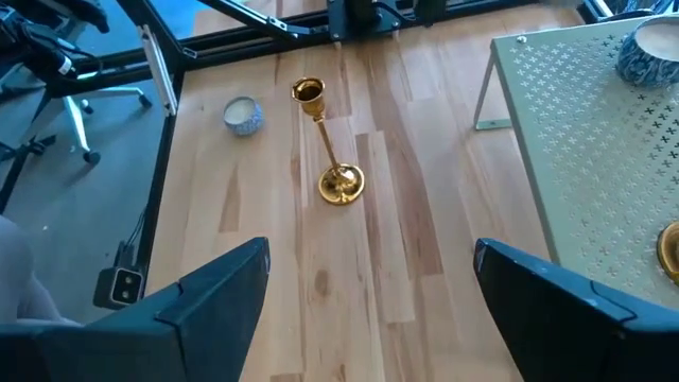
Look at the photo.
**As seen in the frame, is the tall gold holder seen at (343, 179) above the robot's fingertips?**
yes

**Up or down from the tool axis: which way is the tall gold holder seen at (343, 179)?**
down

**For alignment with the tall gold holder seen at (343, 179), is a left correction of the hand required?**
yes

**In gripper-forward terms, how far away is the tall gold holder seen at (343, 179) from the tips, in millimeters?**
~367 millimeters

